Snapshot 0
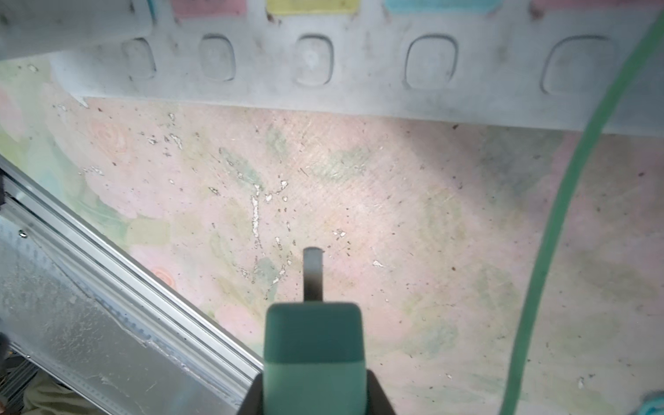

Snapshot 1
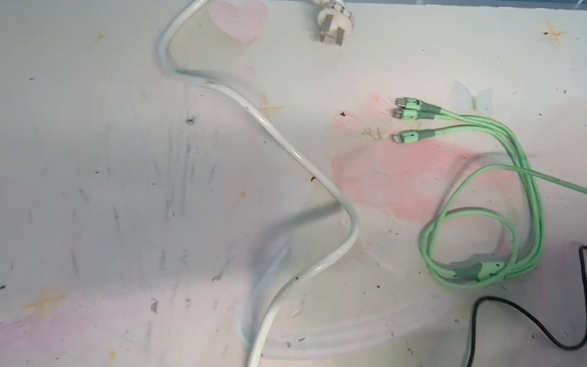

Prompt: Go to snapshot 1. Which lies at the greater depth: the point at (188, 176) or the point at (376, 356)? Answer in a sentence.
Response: Comparing how far the point at (188, 176) and the point at (376, 356) are from the camera, the farther is the point at (188, 176).

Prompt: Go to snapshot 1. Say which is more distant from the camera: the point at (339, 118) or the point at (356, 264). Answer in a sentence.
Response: Between the point at (339, 118) and the point at (356, 264), the object deeper in the scene is the point at (339, 118).

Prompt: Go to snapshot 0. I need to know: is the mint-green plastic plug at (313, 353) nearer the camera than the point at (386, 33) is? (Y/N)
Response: Y

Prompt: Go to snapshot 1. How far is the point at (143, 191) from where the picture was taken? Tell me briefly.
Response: The point at (143, 191) is at a depth of 270 millimeters.

